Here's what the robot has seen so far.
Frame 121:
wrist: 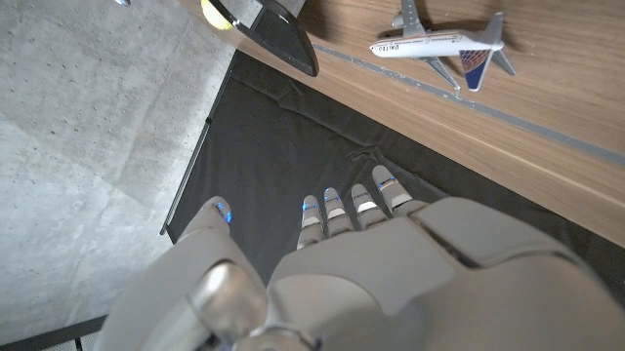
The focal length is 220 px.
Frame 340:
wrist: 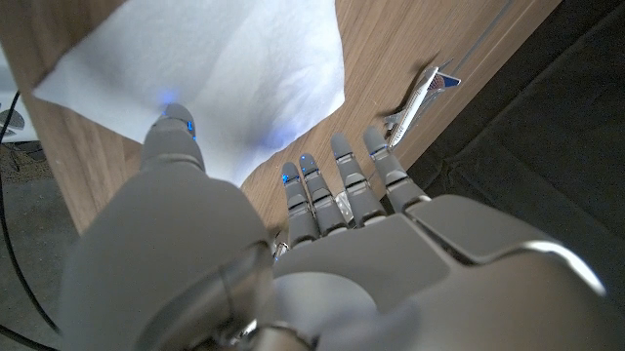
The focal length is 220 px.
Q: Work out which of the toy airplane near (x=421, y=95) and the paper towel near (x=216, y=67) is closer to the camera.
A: The paper towel is in front.
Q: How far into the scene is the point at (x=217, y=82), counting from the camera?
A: Approximately 136 mm.
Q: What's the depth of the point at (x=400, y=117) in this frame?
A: The point at (x=400, y=117) sits about 317 mm away.
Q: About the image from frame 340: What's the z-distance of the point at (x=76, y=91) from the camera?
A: Maybe 102 mm.
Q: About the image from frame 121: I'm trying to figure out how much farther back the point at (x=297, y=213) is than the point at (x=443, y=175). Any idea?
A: About 187 mm further away.
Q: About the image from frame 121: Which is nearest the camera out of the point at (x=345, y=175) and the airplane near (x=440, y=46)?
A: The airplane near (x=440, y=46) is nearer the lens.
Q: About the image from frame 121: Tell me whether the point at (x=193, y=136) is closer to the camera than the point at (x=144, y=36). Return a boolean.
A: False
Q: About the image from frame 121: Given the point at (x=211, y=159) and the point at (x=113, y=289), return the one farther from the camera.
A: The point at (x=113, y=289) is deeper.
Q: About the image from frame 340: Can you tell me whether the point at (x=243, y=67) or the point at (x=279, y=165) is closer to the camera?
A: The point at (x=243, y=67) is the nearer one.
